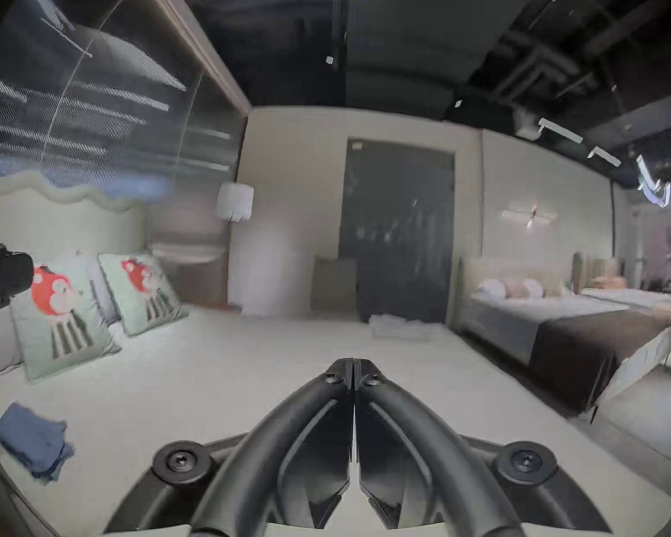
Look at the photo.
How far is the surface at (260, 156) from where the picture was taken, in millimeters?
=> Depth: 2862mm.
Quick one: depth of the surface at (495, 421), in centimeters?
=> Estimated at 46.6cm.
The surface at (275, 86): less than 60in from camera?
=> no
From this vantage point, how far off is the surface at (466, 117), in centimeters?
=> That's 273.2cm.
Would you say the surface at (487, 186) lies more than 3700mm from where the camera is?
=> no
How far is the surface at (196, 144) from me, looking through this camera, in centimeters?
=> It's roughly 190.6cm from the lens.
